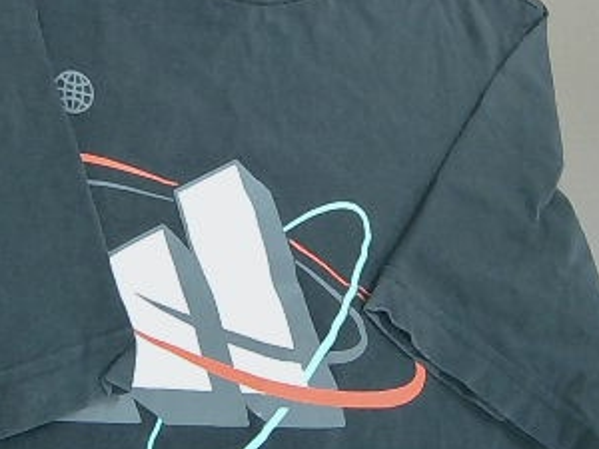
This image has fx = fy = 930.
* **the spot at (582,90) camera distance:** 59.1 centimetres.
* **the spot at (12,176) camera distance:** 34.4 centimetres.
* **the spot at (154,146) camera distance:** 39.0 centimetres.
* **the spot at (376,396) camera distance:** 44.5 centimetres.
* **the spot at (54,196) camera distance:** 35.3 centimetres.
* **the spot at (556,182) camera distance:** 52.5 centimetres.
